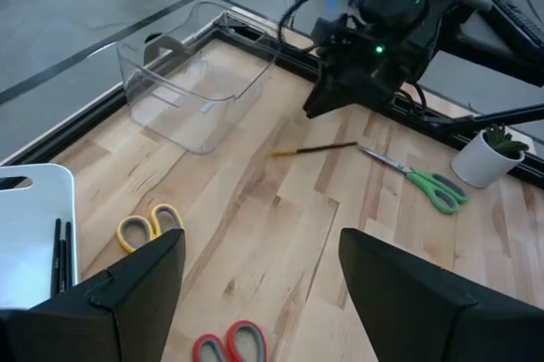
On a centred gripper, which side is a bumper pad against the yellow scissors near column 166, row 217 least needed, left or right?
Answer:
right
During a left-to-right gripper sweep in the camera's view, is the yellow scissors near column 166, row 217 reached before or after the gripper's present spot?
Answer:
before
